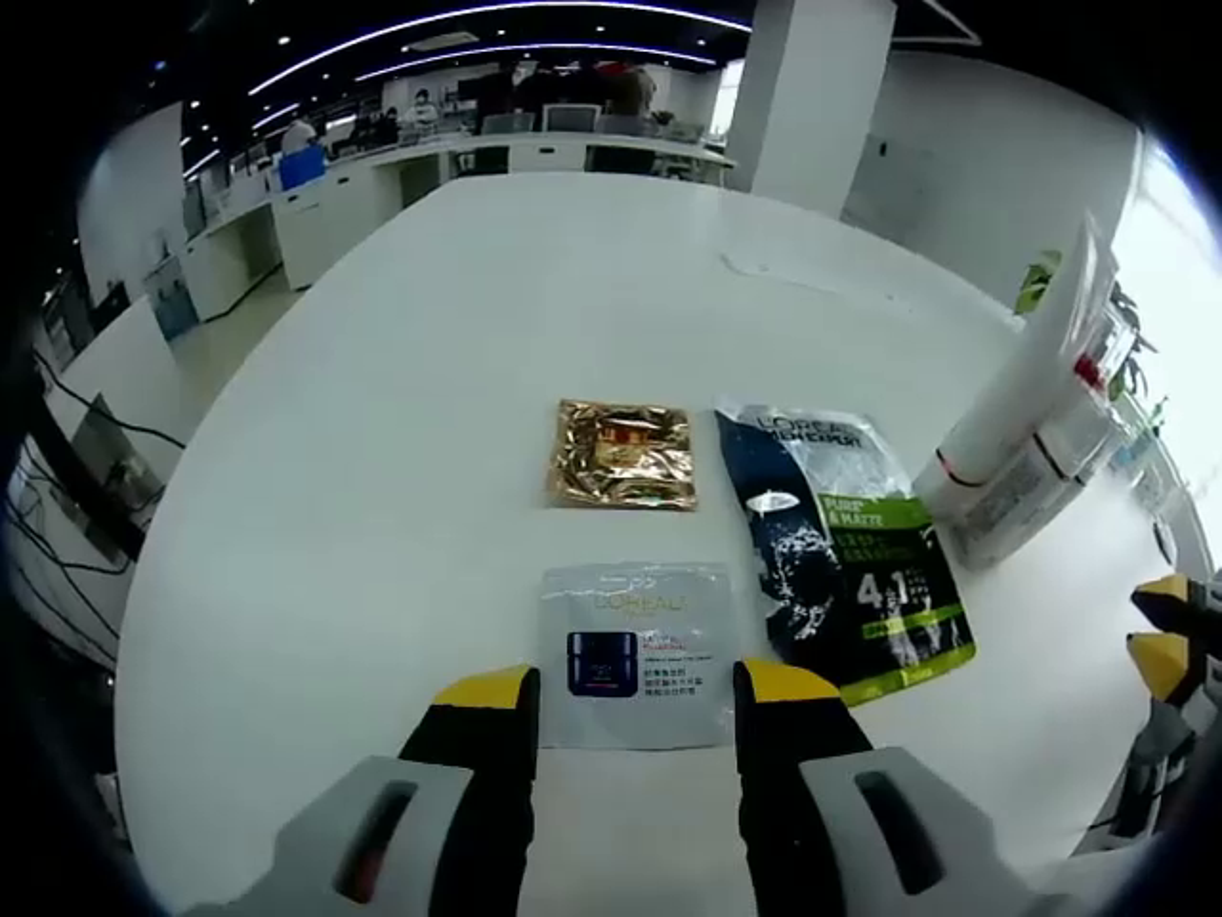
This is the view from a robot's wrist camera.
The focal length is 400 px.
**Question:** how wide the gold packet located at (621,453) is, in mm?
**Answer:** 63

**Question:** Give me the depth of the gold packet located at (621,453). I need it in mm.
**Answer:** 183

